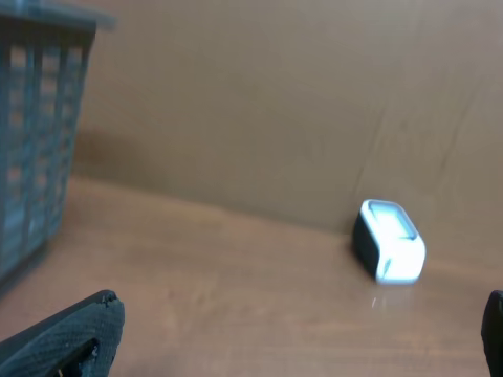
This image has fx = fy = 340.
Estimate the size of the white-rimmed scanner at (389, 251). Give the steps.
Actual size ≈ 14.2 cm
Opposite edges: (389, 202), (389, 283)
Size in pixels = 283 - 202 = 81 px
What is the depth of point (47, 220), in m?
0.36
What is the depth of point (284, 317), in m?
0.41
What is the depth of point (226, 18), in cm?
54.3
